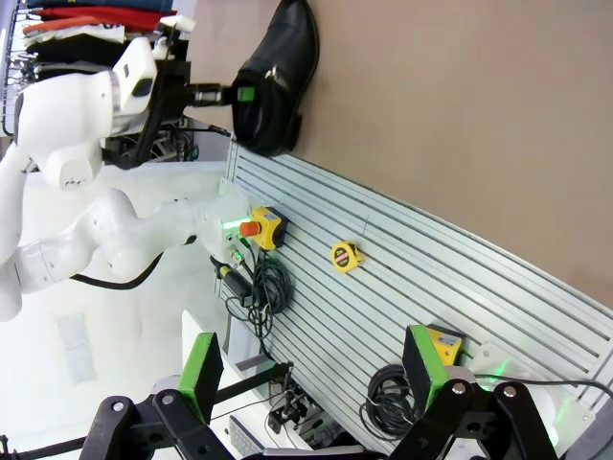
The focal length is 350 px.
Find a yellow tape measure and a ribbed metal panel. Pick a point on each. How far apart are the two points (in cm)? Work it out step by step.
Yellow tape measure: at (344, 255), depth ≈ 68.4 cm
Ribbed metal panel: at (403, 278), depth ≈ 60.9 cm
Difference across the image ≈ 10.7 cm
Depth difference = 68.4 - 60.9 = 7.5 cm
Distance = √(difference across the image² + depth difference²) = √(10.7² + 7.5²) = 13.1 cm
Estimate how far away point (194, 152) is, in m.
3.094
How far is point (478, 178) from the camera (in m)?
0.353
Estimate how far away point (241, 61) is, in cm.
64.5
